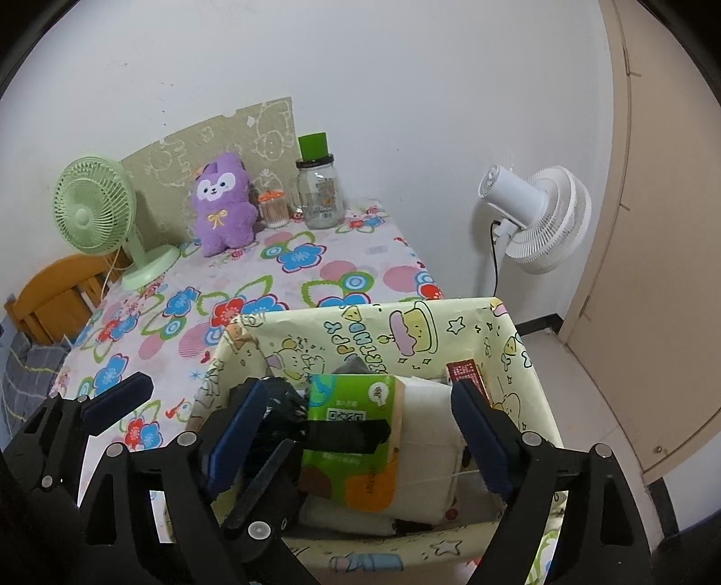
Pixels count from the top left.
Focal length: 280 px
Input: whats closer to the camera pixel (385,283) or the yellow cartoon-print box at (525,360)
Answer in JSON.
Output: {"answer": "yellow cartoon-print box at (525,360)"}
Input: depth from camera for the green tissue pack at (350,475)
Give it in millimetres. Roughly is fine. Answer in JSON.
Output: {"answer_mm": 124}
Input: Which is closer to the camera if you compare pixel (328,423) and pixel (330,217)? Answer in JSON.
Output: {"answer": "pixel (328,423)"}
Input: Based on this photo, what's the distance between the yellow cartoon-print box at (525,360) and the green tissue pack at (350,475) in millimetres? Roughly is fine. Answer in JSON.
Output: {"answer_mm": 116}
